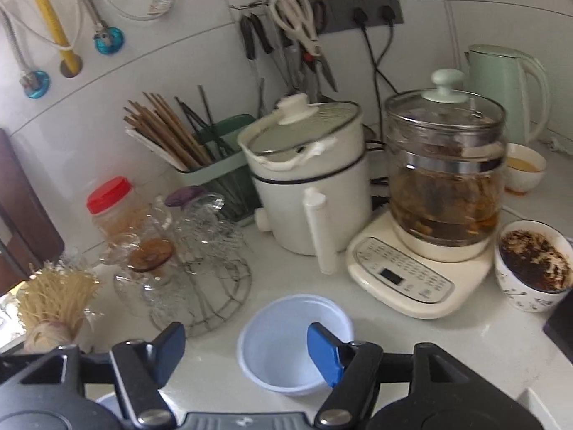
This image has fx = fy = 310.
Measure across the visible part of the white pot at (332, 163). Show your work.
Real span ≈ 15.6 cm
Edges: (258, 193), (368, 166)
Span in pixels = √((368 - 258)² + (193 - 166)²) = 113 px
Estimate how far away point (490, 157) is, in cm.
22.2
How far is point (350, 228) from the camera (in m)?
0.406
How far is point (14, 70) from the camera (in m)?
0.371
